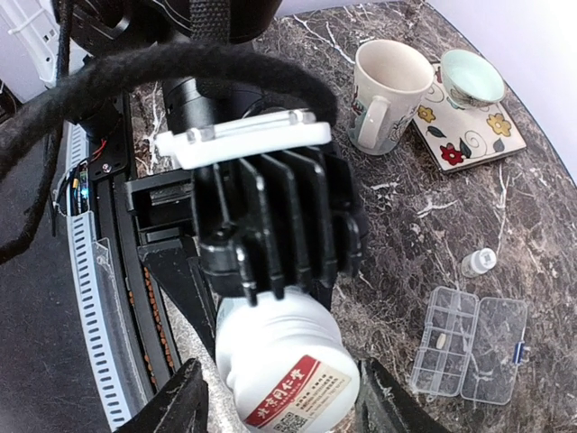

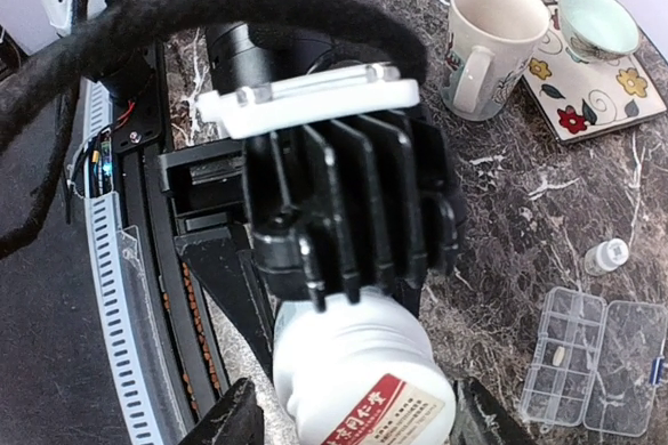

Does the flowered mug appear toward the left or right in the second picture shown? Right.
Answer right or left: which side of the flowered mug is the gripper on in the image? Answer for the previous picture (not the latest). Left.
